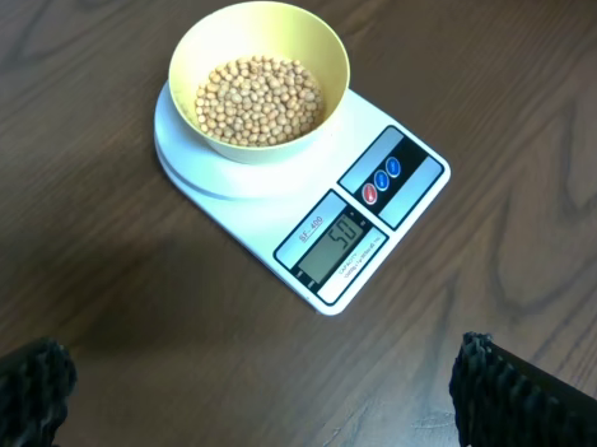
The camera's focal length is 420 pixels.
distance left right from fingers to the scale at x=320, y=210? 4.0 cm to the right
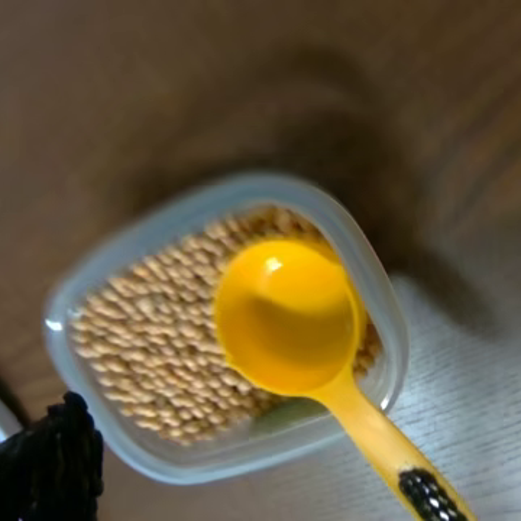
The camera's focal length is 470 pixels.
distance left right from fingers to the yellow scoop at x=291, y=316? 1.1 cm to the left
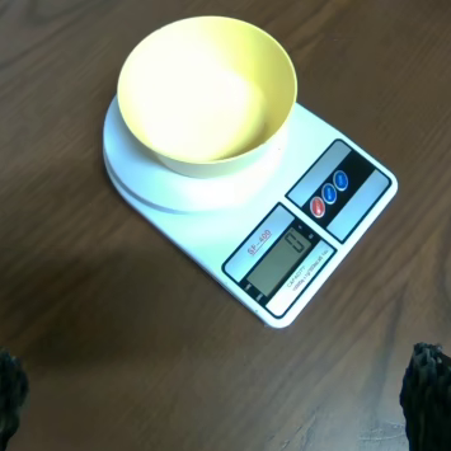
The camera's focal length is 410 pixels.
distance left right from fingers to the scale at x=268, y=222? 3.8 cm to the right
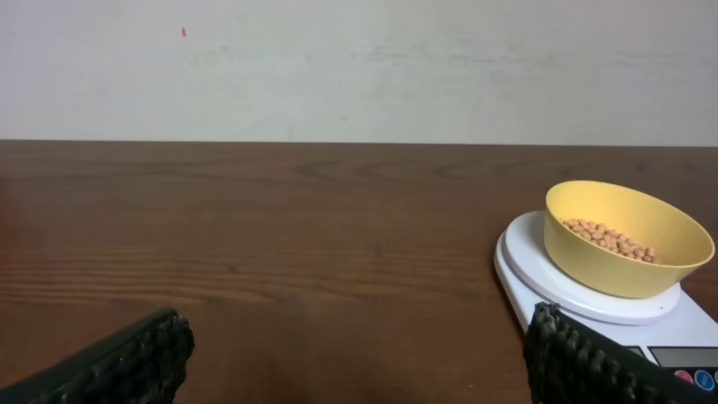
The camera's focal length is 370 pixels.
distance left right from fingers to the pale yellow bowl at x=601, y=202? 22.7 cm to the right
